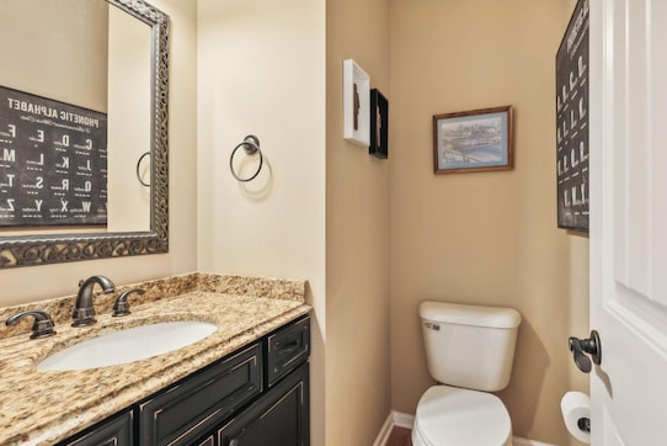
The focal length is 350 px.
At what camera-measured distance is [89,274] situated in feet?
3.84

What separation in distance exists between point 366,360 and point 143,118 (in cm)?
140

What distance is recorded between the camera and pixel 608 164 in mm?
633

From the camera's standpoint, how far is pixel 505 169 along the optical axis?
178 cm

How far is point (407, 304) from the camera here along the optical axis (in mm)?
2020

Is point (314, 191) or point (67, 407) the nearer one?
point (67, 407)

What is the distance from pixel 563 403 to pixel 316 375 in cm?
79

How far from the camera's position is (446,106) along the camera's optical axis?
6.31ft

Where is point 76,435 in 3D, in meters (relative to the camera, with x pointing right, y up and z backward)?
(-0.42, -0.35, -0.60)

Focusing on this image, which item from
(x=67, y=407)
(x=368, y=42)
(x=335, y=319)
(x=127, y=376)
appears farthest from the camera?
(x=368, y=42)

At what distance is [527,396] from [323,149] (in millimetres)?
1642

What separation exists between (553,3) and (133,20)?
1881 millimetres

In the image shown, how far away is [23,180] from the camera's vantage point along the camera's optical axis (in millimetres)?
1025

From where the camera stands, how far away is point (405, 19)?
6.63ft

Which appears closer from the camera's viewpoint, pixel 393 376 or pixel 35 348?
pixel 35 348

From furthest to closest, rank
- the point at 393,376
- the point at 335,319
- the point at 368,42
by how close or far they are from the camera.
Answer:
the point at 393,376
the point at 368,42
the point at 335,319

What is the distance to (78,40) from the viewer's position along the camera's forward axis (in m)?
1.16

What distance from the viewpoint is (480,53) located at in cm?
184

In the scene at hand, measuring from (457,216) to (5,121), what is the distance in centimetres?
183

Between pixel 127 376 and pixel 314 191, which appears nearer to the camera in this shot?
pixel 127 376

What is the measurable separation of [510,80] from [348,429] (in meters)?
1.86

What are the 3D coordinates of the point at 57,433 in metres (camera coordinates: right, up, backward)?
(-0.43, -0.33, -0.57)

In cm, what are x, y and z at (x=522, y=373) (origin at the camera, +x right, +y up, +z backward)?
(99, -79, -176)
